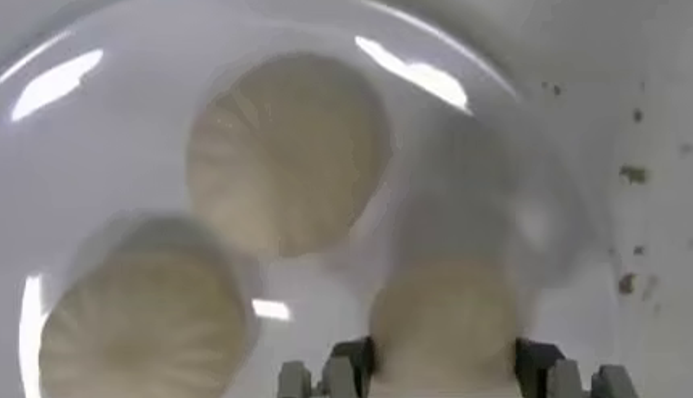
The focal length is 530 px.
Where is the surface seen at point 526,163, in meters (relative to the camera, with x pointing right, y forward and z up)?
(0.092, 0.262, 0.018)

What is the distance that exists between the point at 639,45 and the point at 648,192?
8.2 centimetres

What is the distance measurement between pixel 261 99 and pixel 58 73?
9.4cm

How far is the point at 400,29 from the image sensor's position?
256mm

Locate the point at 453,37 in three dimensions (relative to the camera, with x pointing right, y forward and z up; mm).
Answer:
(56, 273, 83)

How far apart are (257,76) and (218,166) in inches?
1.83

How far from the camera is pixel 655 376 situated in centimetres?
27.6

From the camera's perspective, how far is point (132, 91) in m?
0.27

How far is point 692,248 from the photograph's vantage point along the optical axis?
276 millimetres

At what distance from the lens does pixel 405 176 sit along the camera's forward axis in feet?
0.88

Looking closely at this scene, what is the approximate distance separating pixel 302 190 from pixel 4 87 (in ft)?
0.47

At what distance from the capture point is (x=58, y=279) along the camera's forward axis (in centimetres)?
28.3

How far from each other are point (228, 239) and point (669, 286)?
245 millimetres

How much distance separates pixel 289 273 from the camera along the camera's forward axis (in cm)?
28.1

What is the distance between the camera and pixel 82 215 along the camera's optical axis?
27.9 cm

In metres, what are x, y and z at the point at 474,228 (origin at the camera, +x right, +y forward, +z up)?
(0.066, 0.266, -0.015)

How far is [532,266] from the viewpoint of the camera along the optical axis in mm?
266

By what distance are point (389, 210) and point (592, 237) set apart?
0.11m
